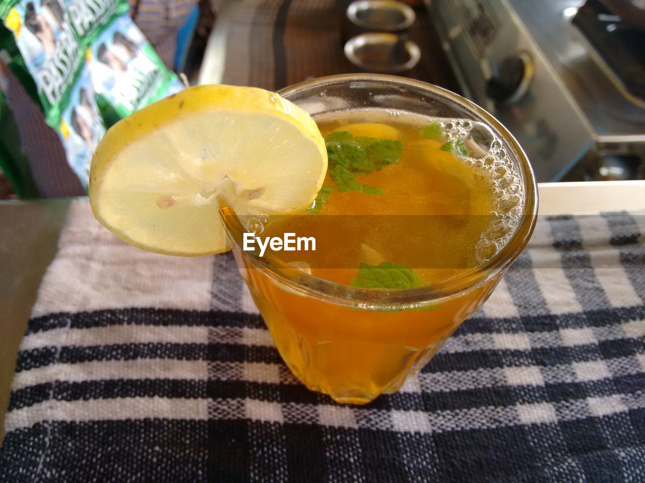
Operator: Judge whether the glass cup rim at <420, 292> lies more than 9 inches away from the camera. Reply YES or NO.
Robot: NO
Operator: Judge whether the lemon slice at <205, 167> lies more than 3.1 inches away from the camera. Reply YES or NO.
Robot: YES
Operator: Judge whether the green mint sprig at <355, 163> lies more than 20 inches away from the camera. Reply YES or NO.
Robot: NO
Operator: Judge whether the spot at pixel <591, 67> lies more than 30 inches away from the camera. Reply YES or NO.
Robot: NO
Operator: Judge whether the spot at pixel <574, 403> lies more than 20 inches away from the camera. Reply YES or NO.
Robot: NO
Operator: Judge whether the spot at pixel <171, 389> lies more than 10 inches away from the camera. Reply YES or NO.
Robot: NO
